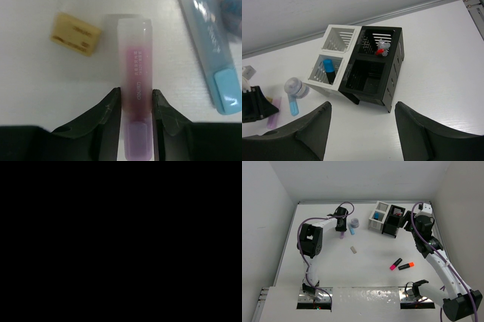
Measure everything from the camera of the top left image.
<question>How wide is the beige eraser located at (76, 33) where the fingers would close on it in millimetres? Just the number.</question>
<answer>23</answer>
<question>how long is the thing, the beige eraser located at (76, 33)
Answer in millimetres. Just the number.</question>
<answer>34</answer>
